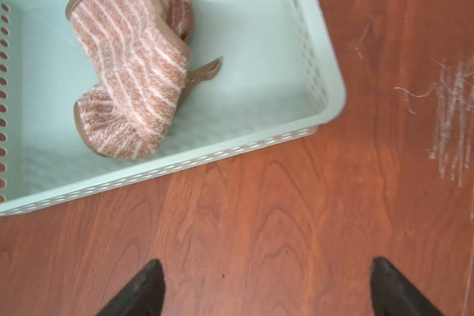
left or right to line up w/ the mint-green basket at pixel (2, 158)? left
how far forward must the claw go to be level with the mint-green basket
Report lengths in millimeters. Leave out the unit. 161
